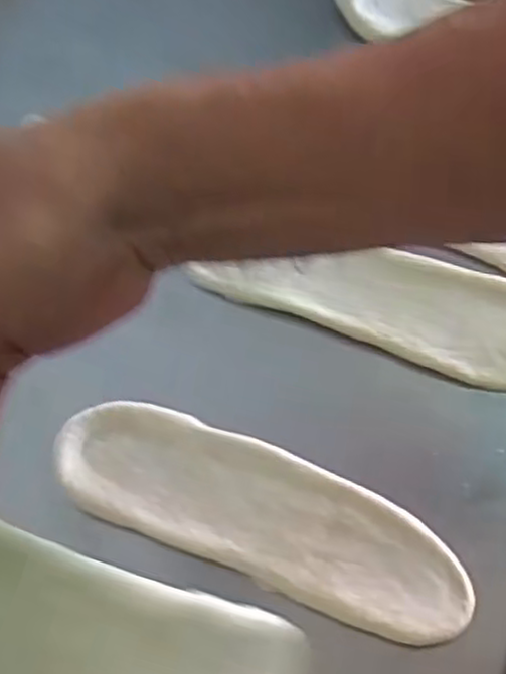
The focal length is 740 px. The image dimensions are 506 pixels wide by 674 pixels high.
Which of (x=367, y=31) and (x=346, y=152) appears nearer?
(x=346, y=152)

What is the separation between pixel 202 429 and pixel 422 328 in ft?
0.492

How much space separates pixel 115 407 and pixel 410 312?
0.628 feet

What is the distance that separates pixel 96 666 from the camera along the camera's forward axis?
0.844ft

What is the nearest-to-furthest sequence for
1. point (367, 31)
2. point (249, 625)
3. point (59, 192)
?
point (59, 192) < point (249, 625) < point (367, 31)

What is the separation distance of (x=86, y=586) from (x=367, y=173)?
16.6 cm

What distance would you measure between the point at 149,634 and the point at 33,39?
1.729 ft

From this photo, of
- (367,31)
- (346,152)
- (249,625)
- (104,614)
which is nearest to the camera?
(346,152)

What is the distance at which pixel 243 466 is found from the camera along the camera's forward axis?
0.426 metres

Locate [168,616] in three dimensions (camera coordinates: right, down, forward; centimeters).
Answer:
(-3.0, 10.1, 27.2)

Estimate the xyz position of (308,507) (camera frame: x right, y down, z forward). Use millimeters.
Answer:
(31, 94, 409)

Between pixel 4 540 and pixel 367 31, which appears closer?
pixel 4 540

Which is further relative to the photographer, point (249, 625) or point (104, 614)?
point (249, 625)

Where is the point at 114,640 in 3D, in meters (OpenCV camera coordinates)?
(-0.047, 0.104, 0.260)

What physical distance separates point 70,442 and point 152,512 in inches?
2.47

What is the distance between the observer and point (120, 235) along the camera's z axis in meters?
0.227

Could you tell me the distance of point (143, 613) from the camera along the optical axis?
267mm

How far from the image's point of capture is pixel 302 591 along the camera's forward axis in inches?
15.39

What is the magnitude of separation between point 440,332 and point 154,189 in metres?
0.281

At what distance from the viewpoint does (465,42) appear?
23.0cm

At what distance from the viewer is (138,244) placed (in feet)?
0.764

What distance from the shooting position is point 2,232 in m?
0.202

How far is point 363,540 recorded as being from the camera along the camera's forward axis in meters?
0.400
